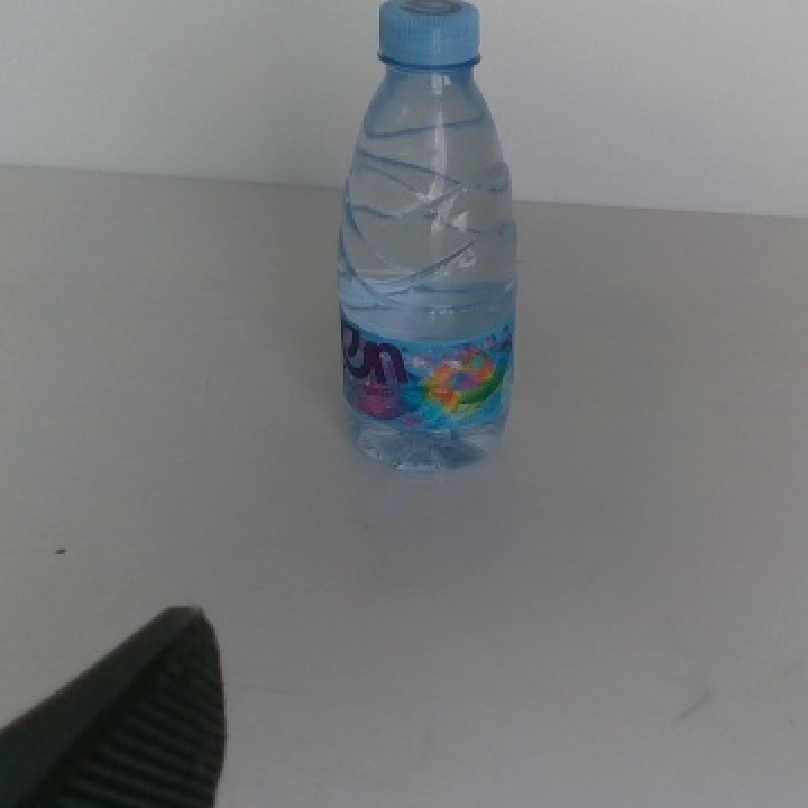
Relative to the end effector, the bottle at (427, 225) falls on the left.
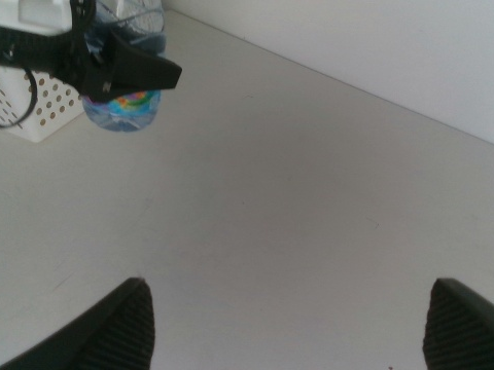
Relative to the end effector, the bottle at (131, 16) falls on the left.
